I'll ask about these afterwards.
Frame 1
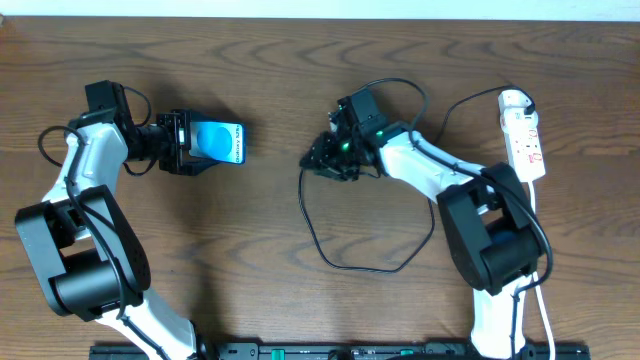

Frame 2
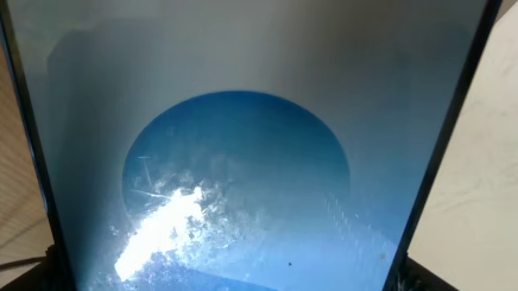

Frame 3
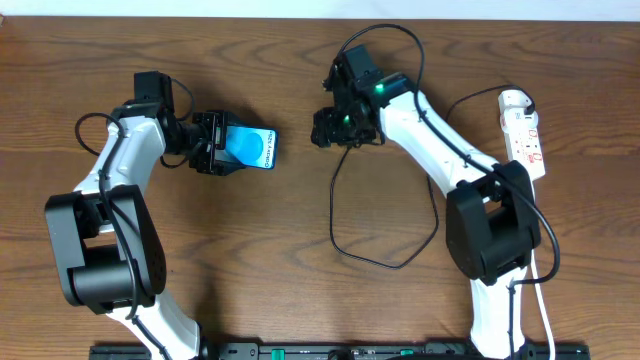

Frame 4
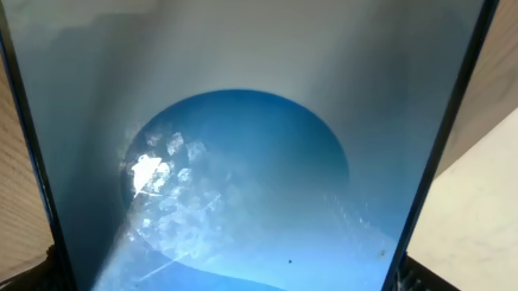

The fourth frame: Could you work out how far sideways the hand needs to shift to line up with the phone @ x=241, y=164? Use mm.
3 mm to the right

